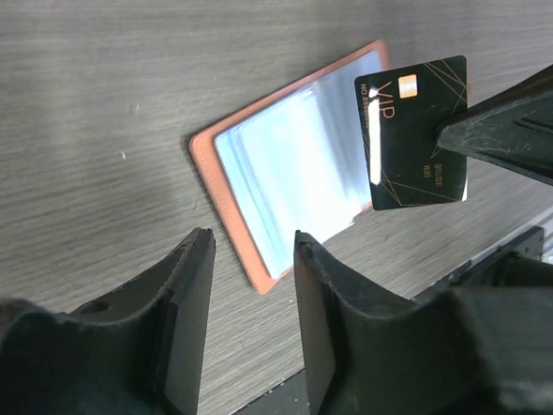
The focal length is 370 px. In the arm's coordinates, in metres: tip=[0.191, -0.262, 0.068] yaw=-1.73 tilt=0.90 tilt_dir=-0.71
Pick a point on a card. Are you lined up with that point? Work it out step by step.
Card: at (404, 102)
Where the gripper would land if lowered straight down: (193, 215)
Gap right in the picture ≈ 0.103 m
Gap up in the picture ≈ 0.061 m
Picture right, in the arm's axes = (cos(yaw), sin(yaw)) = (cos(-1.73), sin(-1.73)) = (-0.159, -0.987)
Picture up, in the arm's axes = (-sin(yaw), cos(yaw)) = (0.987, -0.159)
Move = gap right × picture right + gap up × picture up = 0.103 × (-0.159, -0.987) + 0.061 × (0.987, -0.159) = (0.044, -0.111) m
Goal = tip + move = (0.191, -0.262) + (0.044, -0.111) = (0.235, -0.373) m
Distance to move = √(0.044² + (-0.111)²) = 0.119 m
Lined up (within 0.02 m)? 0.119 ≥ 0.02, so no
